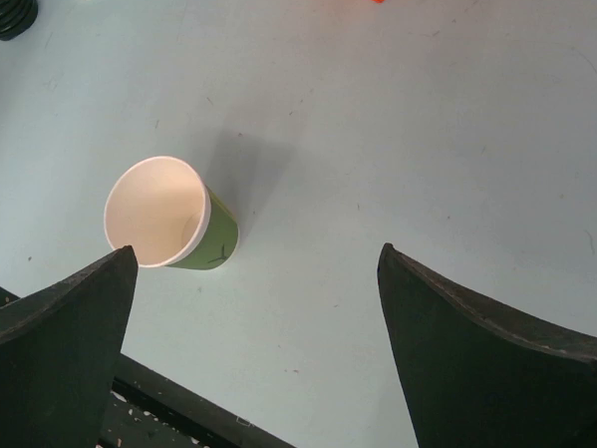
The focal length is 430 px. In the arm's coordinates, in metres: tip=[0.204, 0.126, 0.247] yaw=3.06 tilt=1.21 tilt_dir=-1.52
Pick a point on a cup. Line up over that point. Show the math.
Cup: at (166, 216)
Spot straight below the gripper: (347, 305)
Error right in the picture ≈ -0.157 m
Error up in the picture ≈ 0.083 m
Picture right, in the arm's axes = (cos(yaw), sin(yaw)) = (cos(3.06), sin(3.06)) = (-0.997, 0.082)
Picture up, in the arm's axes = (-sin(yaw), cos(yaw)) = (-0.082, -0.997)
Move = error right × picture right + error up × picture up = -0.157 × (-0.997, 0.082) + 0.083 × (-0.082, -0.997) = (0.150, -0.096) m
Goal = tip + move = (0.204, 0.126) + (0.150, -0.096) = (0.354, 0.030) m
Length of the move = √(0.150² + (-0.096)²) = 0.178 m
Lined up before the move (within 0.02 m)? 0.178 ≥ 0.02, so no
